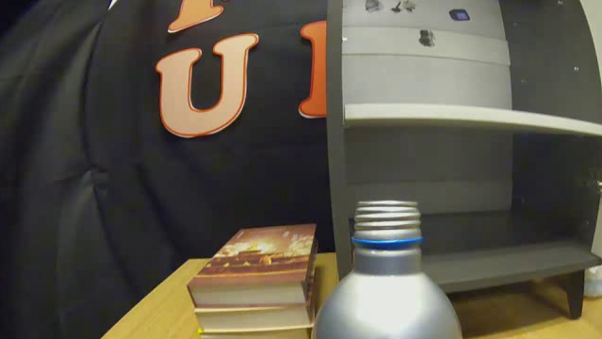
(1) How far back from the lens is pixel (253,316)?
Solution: ~36.8 centimeters
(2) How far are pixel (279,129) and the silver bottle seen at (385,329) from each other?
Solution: ~70.7 centimeters
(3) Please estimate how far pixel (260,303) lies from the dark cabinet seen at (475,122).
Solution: ~36.6 centimeters
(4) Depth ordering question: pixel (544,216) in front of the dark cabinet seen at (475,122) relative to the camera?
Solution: nope
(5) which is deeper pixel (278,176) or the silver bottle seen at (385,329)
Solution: pixel (278,176)
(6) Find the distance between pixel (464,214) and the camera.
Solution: ~49.1 centimeters
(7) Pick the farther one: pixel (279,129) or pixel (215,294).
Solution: pixel (279,129)
